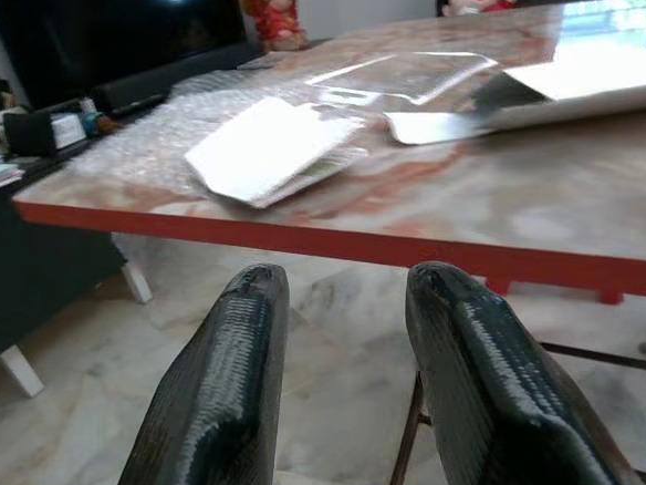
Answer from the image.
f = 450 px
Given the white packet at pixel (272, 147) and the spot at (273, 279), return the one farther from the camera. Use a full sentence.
Between the white packet at pixel (272, 147) and the spot at (273, 279), the one lying at greater depth is the white packet at pixel (272, 147).
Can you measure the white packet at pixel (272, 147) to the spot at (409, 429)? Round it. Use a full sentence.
The distance from the white packet at pixel (272, 147) to the spot at (409, 429) is 65 cm.
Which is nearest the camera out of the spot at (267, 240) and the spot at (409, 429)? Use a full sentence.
Between the spot at (267, 240) and the spot at (409, 429), the lens is nearest to the spot at (267, 240).
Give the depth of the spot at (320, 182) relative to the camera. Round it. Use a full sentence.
The distance from the camera to the spot at (320, 182) comes out to 28 cm.
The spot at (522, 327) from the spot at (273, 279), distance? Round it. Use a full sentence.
The direct distance between the spot at (522, 327) and the spot at (273, 279) works out to 4 cm.
